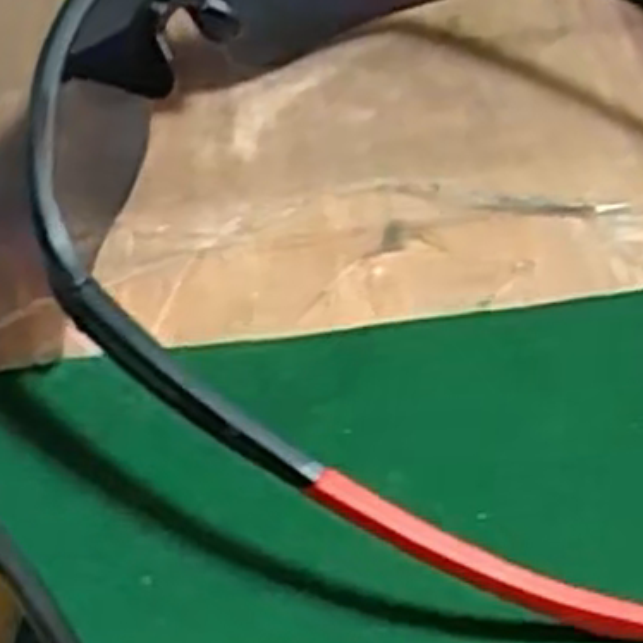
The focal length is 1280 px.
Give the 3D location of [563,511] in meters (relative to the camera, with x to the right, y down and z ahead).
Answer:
(0.049, 0.039, 0.261)

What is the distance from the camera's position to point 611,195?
308mm

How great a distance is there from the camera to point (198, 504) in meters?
0.258

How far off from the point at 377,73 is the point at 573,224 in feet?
0.228

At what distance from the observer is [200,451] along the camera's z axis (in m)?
0.259

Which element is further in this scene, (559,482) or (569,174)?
(569,174)

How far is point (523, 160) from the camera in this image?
0.321 metres

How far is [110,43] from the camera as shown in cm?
29.7

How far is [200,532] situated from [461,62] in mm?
154

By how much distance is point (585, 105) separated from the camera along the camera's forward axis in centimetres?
33.2

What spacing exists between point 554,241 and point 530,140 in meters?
0.035

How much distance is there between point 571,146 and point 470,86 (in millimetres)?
34

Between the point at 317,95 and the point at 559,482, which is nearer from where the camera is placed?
the point at 559,482

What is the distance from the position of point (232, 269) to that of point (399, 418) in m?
0.057

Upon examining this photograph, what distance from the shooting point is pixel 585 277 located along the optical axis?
29.5cm

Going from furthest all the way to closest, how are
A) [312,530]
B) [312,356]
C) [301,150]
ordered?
1. [301,150]
2. [312,356]
3. [312,530]

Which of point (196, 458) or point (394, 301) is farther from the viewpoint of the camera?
point (394, 301)

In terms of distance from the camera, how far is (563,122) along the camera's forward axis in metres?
0.328

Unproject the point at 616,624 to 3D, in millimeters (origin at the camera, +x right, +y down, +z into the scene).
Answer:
(55, 56, 236)

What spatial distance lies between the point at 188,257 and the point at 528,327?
0.081m

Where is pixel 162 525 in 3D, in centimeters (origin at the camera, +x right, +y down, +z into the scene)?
(-3.2, 4.1, 25.7)

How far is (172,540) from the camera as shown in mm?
255

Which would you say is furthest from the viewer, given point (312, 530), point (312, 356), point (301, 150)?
point (301, 150)
